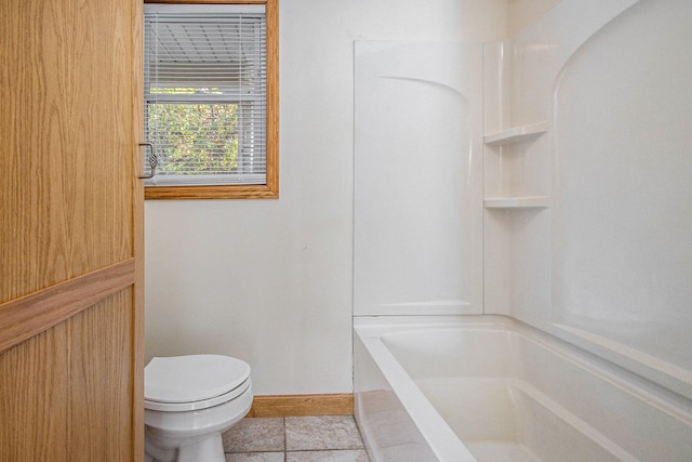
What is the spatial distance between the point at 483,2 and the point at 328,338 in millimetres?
1958

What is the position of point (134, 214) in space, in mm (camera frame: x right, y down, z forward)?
(-549, -42, 1137)

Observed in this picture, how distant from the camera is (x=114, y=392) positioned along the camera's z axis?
101cm

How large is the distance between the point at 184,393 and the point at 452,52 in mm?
2017

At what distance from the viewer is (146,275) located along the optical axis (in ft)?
7.23

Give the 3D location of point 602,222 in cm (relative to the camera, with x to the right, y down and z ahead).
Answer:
(92, -3, 158)

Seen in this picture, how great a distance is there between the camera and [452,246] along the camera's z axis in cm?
232

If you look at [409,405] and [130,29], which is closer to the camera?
[130,29]

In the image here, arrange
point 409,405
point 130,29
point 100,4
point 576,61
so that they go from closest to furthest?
point 100,4 → point 130,29 → point 409,405 → point 576,61

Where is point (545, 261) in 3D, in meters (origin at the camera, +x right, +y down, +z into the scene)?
(0.89, 0.13, 1.95)

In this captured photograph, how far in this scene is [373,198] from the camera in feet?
7.50

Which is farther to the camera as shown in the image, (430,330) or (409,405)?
(430,330)

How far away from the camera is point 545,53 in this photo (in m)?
1.93

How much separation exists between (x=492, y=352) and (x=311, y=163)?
131 cm

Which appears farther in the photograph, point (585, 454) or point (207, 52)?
point (207, 52)

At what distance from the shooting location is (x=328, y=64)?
2.25m

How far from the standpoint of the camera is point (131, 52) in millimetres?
1107

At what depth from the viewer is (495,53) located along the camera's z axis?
2.29 meters

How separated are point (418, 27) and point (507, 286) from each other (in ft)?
4.73

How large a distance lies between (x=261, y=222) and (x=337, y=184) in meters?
0.44

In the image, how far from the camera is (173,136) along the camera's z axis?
7.37 ft

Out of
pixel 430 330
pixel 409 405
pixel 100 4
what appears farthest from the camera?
pixel 430 330

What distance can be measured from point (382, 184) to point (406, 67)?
0.62m
